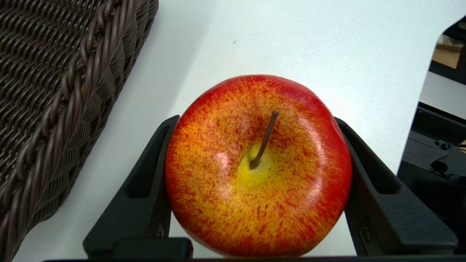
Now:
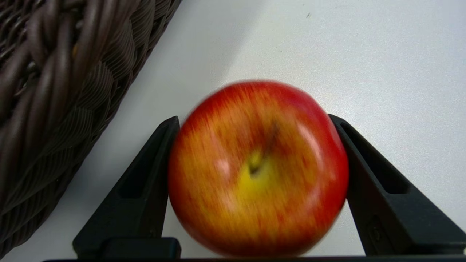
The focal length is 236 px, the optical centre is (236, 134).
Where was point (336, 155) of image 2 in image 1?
on the gripper
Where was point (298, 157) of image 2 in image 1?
moved
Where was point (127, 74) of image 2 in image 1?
[110, 97]
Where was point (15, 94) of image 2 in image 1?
[57, 112]
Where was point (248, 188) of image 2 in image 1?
moved
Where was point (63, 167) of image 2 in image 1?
[73, 162]
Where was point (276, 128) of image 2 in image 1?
moved
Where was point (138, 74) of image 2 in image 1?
[119, 96]
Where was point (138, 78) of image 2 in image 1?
[119, 99]
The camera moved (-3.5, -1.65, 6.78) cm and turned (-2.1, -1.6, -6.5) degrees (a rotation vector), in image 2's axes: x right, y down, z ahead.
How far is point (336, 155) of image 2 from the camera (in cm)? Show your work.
In image 1: it moves with the camera, so can't triangulate
Estimated depth: about 8.0 cm
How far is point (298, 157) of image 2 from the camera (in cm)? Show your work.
In image 1: it moved, so can't triangulate
Estimated depth: about 7.7 cm
